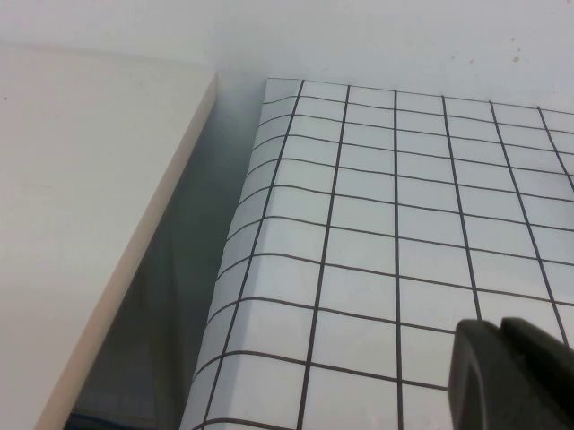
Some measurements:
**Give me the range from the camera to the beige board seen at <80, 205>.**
Close to 409 mm.

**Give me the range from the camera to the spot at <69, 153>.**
Close to 462 mm.

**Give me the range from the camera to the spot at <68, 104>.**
Close to 525 mm.

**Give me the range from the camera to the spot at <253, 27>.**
Close to 577 mm.

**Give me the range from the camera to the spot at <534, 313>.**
Close to 367 mm.

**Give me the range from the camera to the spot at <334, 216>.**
Close to 431 mm.

